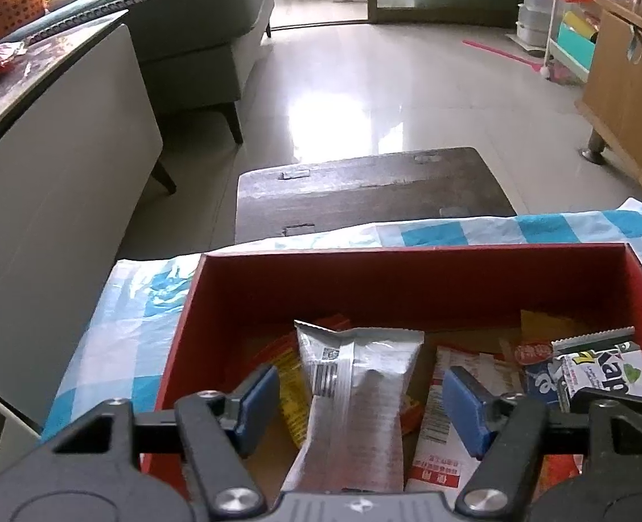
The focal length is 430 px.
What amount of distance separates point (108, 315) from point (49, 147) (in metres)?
0.26

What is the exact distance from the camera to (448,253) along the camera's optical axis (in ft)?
0.78

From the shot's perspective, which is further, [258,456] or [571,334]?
[571,334]

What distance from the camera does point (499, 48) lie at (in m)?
1.33

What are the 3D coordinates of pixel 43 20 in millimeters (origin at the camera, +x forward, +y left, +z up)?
(671, 622, 526)

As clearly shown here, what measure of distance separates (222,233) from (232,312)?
0.50 metres

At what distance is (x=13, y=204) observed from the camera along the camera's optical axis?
36.2cm

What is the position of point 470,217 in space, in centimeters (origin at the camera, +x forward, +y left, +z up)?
(38.0, -14.0, 4.2)

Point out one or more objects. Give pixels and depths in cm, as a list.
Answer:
- red box [414, 262]: 24.3 cm
- grey sofa [209, 5]: 67.8 cm

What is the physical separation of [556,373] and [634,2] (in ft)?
2.92

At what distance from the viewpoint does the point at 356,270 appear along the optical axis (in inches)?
9.77

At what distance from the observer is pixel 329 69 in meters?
1.24

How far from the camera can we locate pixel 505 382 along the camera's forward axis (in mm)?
230

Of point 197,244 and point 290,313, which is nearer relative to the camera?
point 290,313

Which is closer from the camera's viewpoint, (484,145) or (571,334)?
(571,334)

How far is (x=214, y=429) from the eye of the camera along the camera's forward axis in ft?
0.28

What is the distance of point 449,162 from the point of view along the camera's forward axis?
442 mm

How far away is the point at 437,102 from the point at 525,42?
65.1 centimetres
